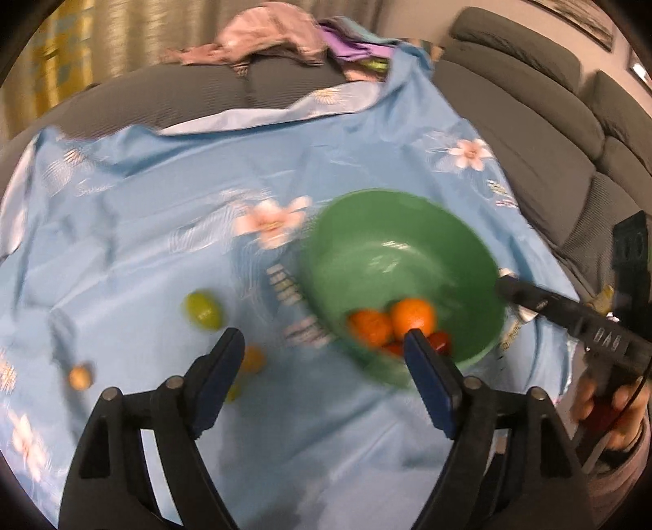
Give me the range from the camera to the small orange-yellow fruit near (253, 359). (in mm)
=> about 200 millimetres
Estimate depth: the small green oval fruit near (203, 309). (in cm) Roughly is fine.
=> about 21 centimetres
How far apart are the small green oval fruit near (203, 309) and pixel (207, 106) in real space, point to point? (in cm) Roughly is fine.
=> about 45 centimetres
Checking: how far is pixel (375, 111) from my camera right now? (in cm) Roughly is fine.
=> about 55 centimetres
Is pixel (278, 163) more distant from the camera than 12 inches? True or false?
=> true
